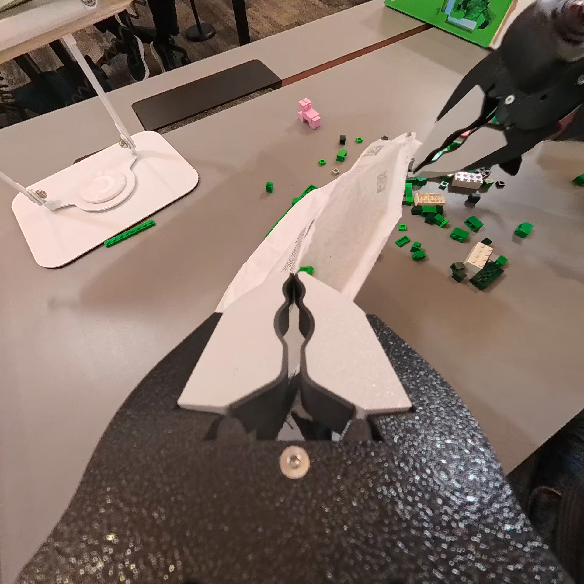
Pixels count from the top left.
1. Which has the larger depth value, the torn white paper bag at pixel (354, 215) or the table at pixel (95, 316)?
the table
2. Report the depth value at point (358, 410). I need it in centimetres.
6.3 centimeters
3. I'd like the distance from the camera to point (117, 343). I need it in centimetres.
25.5 centimeters
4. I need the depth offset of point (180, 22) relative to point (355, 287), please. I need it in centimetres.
199.1 centimeters
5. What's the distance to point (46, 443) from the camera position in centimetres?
22.0 centimeters
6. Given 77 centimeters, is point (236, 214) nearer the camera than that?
yes
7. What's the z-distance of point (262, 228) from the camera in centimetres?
30.9 centimeters
